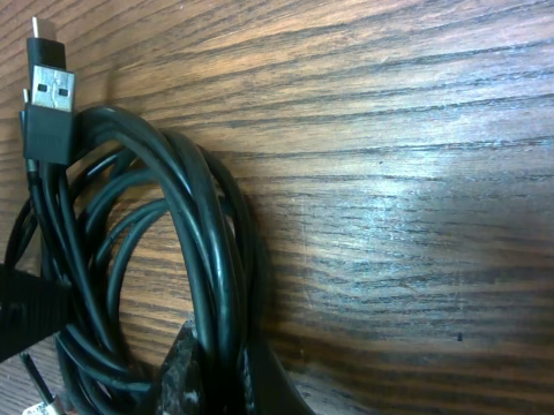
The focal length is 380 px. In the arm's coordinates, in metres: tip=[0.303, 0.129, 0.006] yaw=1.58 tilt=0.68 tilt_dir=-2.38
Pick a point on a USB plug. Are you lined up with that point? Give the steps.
USB plug: at (47, 119)
Spot straight below the gripper: (234, 343)
Offset right in the picture: about -0.064 m
Offset up in the picture: about 0.064 m
Picture right, in the arm's axes = (cos(yaw), sin(yaw)) = (cos(1.58), sin(1.58)) = (-0.009, 1.000)
Picture up, in the arm's axes = (-sin(yaw), cos(yaw)) = (-1.000, -0.009)
Move = offset right * picture right + offset up * picture up = -0.064 * (-0.009, 1.000) + 0.064 * (-1.000, -0.009) = (-0.063, -0.065) m
New position = tip + move = (0.303, 0.129) + (-0.063, -0.065) = (0.240, 0.064) m
Distance to move = sqrt((-0.063)^2 + (-0.065)^2) = 0.091 m
Lined up (within 0.02 m)? 0.091 >= 0.02, so no
